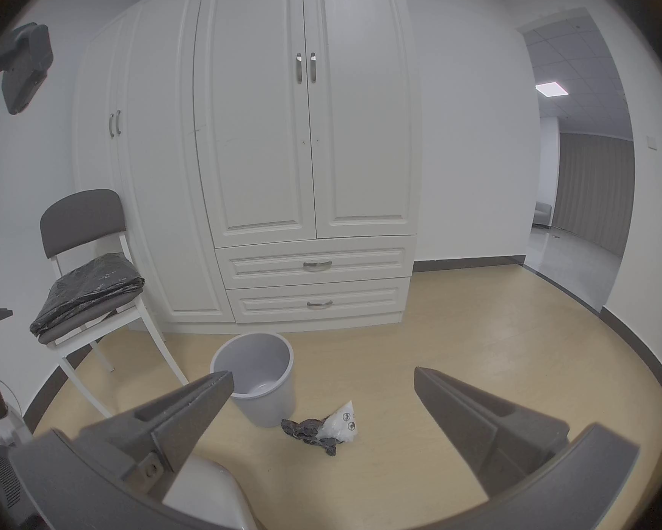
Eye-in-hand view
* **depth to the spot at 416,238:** 75.3 cm
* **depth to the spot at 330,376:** 66.7 cm
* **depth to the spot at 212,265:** 71.3 cm
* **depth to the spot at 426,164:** 114.2 cm
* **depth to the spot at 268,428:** 47.1 cm
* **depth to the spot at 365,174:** 64.6 cm
